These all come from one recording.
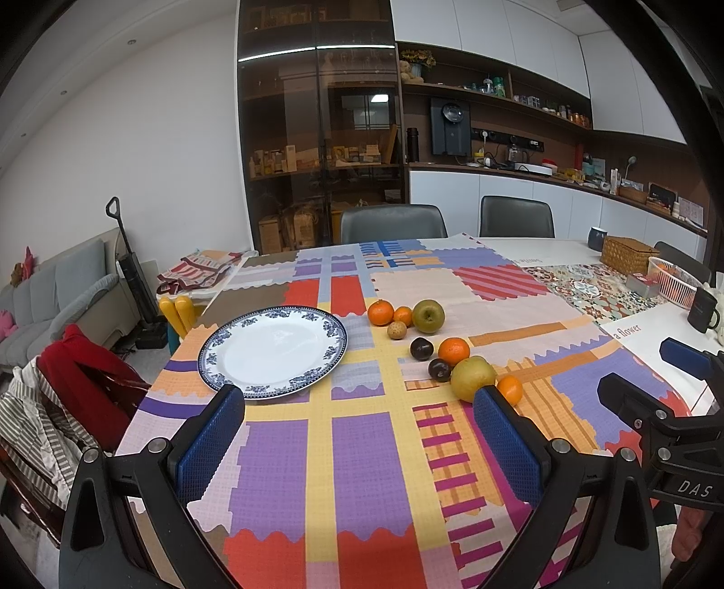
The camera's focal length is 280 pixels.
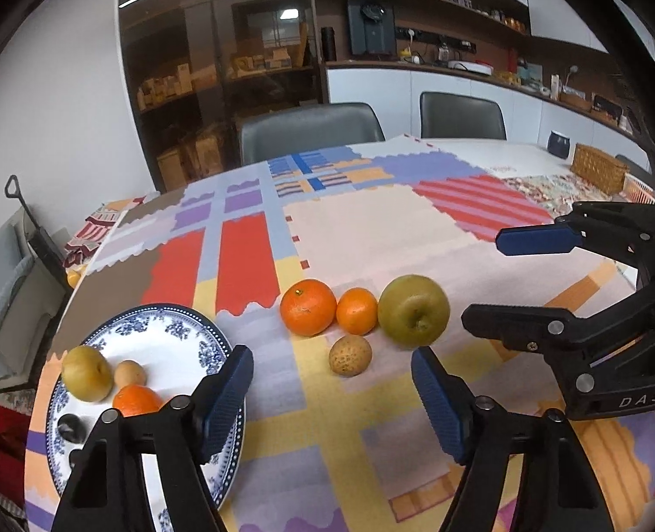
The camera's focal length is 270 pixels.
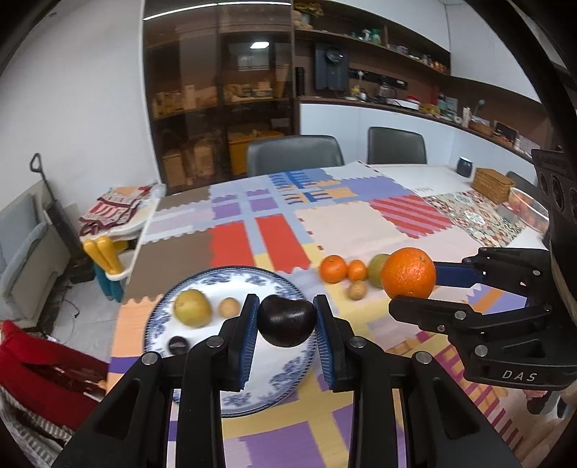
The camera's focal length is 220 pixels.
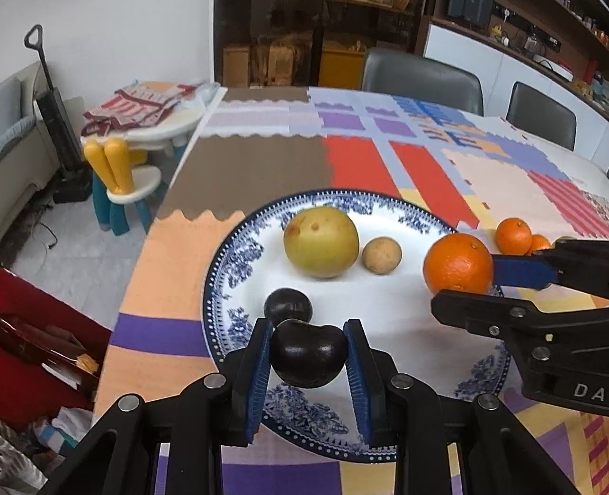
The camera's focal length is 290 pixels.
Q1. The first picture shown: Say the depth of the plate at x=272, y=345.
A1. ~39.4 cm

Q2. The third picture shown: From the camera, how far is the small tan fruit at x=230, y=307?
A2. ~25.9 cm

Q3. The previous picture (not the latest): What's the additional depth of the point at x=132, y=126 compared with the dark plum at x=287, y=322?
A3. ~97.8 cm

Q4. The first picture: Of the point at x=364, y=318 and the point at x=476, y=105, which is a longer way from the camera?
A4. The point at x=476, y=105

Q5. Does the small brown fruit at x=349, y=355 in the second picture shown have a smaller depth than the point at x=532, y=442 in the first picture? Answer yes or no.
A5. No

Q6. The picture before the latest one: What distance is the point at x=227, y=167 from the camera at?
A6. ~125.3 cm

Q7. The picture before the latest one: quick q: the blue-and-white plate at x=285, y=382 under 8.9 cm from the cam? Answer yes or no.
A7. No

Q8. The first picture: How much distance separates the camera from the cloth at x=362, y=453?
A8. ~23.6 cm

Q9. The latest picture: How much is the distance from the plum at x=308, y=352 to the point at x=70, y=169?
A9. ~198.0 cm

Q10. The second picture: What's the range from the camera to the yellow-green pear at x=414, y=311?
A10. ~15.4 cm

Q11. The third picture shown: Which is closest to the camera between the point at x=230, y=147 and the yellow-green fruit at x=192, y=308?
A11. The yellow-green fruit at x=192, y=308

